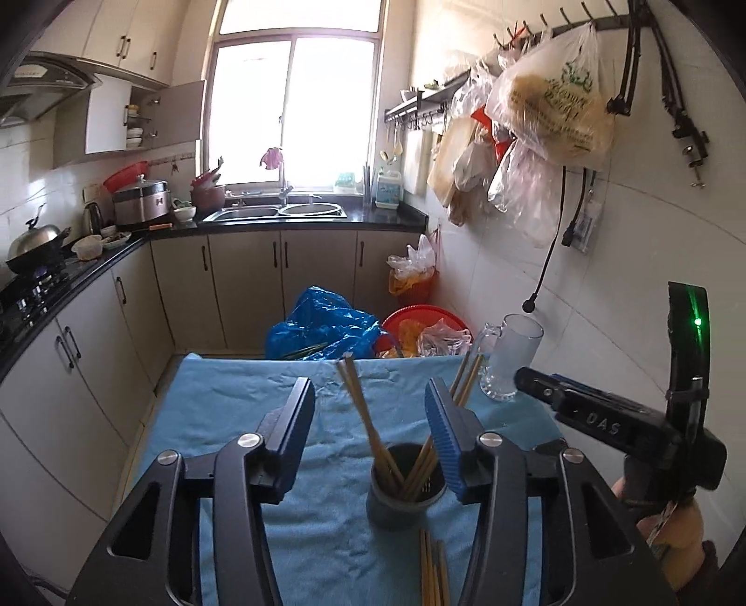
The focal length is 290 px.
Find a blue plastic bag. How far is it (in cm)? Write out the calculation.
Location: (321, 326)
Endpoints: (279, 322), (380, 324)
Size in the image = √((380 - 279)² + (324 - 322)²) = 101 px
Actual size ≈ 29.5 cm
Depth = focal length · actual size / size in the image = 290 · 29.5 / 101 = 84.7 cm
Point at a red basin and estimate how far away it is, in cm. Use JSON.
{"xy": [426, 326], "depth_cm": 99.2}
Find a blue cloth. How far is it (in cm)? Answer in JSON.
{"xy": [224, 419], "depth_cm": 39.2}
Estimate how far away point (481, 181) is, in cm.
78.2
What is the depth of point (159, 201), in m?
1.093
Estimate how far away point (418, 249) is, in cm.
117.0
